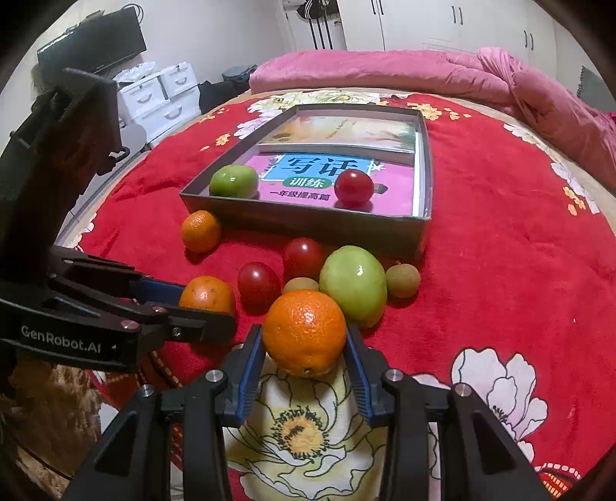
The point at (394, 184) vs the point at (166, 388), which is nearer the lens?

Pretty sure it's the point at (166, 388).

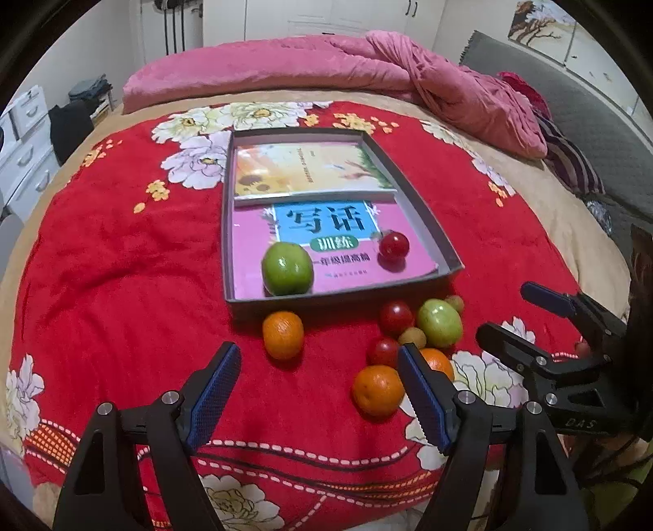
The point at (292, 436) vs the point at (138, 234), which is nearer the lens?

Pretty sure it's the point at (292, 436).

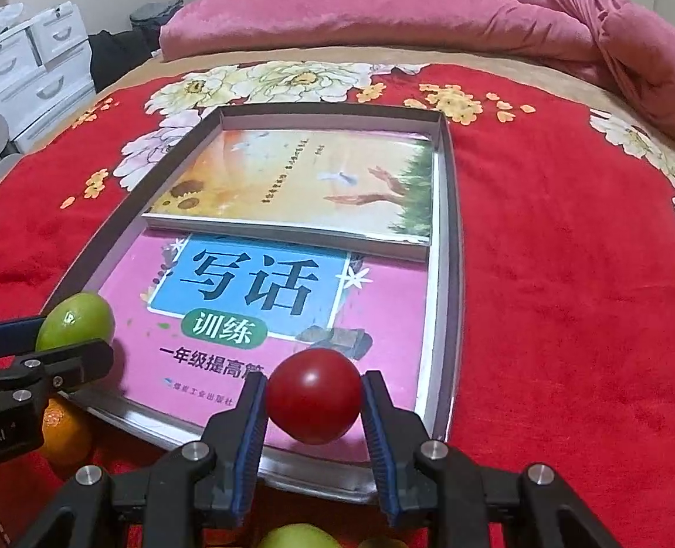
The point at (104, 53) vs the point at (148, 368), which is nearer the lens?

Pretty sure it's the point at (148, 368).

